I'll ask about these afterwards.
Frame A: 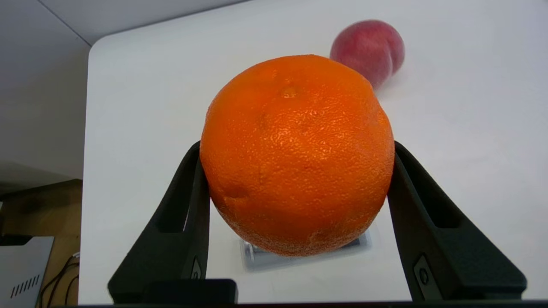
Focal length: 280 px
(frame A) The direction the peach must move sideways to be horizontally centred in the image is left.
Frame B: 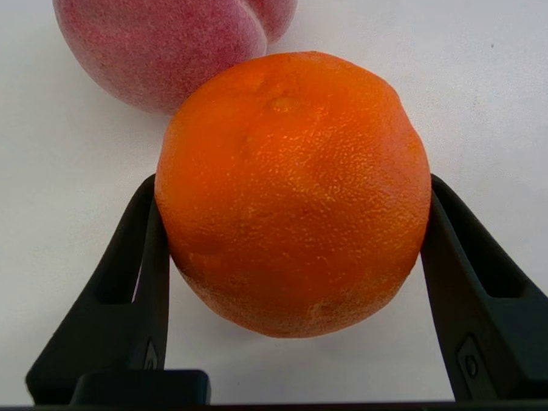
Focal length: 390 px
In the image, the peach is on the left.
